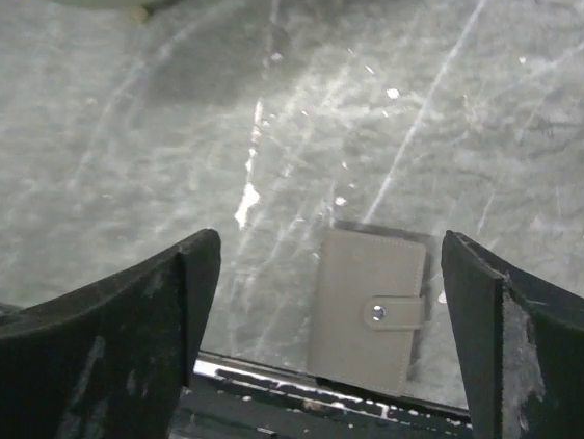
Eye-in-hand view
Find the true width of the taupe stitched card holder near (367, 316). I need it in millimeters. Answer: Around 81 mm across.
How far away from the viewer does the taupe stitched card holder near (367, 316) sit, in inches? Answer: Approximately 13 in.
